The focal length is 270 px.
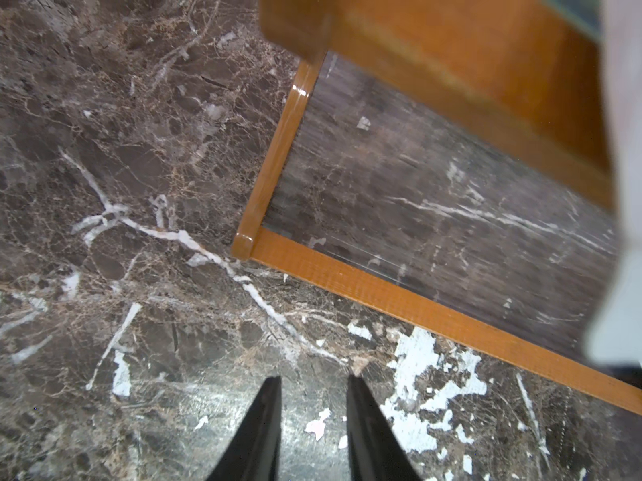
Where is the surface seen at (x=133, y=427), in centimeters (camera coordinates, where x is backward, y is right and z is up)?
(-16.7, -11.9, -11.1)

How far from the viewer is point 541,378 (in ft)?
0.798

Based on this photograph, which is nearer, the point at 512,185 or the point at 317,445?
the point at 317,445

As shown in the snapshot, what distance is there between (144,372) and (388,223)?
19.4 centimetres

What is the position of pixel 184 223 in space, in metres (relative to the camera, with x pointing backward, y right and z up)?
(-0.179, -0.092, 0.011)

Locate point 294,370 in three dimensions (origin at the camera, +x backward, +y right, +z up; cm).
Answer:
(-19.2, -1.9, -8.7)

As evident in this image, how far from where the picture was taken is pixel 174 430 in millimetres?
173

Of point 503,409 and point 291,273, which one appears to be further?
point 503,409

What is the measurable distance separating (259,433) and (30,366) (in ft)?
0.598

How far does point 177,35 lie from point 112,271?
15.5cm

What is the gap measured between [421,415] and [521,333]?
112mm

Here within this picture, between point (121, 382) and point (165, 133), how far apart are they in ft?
0.501

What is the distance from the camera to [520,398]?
0.237 m

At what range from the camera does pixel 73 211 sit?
0.537 ft

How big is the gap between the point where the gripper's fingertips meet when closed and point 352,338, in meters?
0.112

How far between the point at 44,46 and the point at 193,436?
0.825 ft

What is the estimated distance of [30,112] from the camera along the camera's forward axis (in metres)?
0.160

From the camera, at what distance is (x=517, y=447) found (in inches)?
9.20

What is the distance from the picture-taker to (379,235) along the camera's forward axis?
21.0cm

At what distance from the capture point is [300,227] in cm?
19.6

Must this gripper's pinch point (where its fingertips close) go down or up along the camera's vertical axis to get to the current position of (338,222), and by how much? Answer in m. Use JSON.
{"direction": "up", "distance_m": 0.063}

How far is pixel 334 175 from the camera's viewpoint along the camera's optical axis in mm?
203

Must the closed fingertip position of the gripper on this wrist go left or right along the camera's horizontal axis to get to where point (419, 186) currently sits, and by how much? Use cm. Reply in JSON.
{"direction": "right", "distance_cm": 8.2}

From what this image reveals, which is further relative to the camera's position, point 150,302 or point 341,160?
point 341,160

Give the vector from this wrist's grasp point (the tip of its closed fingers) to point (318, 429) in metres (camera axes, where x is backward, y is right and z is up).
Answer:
(-0.099, 0.000, -0.077)
